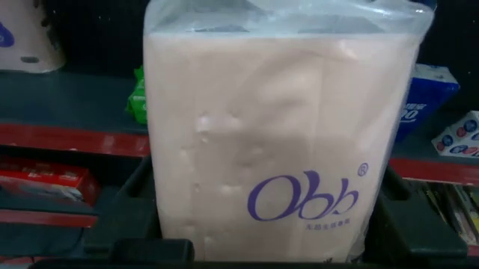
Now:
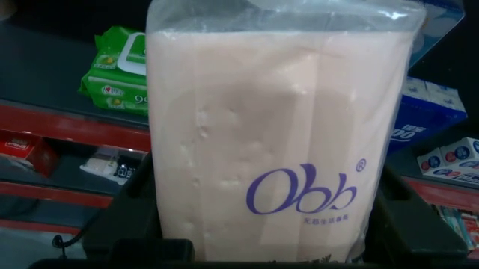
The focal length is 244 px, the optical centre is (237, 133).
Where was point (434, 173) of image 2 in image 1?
[451, 152]
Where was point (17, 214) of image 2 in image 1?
[63, 251]
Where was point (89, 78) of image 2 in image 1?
[134, 97]
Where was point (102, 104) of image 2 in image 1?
[143, 120]
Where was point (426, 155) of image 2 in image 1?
[439, 136]
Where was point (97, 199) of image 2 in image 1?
hidden
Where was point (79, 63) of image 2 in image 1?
[122, 93]
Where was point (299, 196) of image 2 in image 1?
moved
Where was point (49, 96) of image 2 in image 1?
[102, 119]
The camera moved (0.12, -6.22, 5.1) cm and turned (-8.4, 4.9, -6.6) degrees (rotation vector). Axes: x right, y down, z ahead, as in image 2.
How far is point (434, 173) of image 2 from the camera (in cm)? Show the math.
Same point in image 1: (451, 152)
Lens distortion: small
Without the rotation = (451, 152) rotated by (8.4, -4.9, 6.6) degrees = (414, 138)
Disparity in y = 138 - 173 = -35 px
Pixels from centre = 138 - 133 = 5 px
Depth = (focal length * move down - pixels from centre * move ahead) / disparity = (244 * (-6.22) - 5 * 5.1) / (-35) = (-1517.68 - 25.5) / (-35) = -1543.18 / (-35) = 44.1 cm
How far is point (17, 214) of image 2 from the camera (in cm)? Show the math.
Same point in image 1: (63, 251)
Lens distortion: small
Without the rotation = (63, 251) rotated by (8.4, -4.9, 6.6) degrees = (29, 194)
Disparity in y = 194 - 214 = -20 px
Pixels from centre = 194 - 133 = 61 px
Depth = (focal length * move down - pixels from centre * move ahead) / disparity = (244 * (-6.22) - 61 * 5.1) / (-20) = (-1517.68 - 311.1) / (-20) = -1828.78 / (-20) = 91.4 cm
